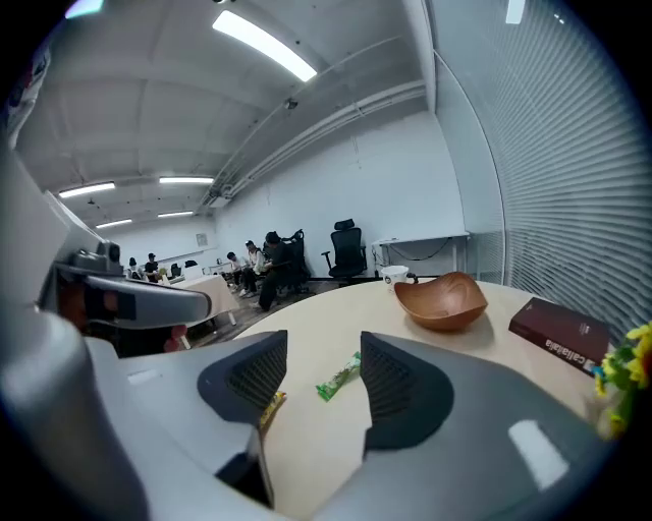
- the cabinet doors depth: cabinet doors not visible
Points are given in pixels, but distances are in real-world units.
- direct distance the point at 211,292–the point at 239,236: 3.7 m
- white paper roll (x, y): white paper roll not found
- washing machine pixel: no washing machine in view
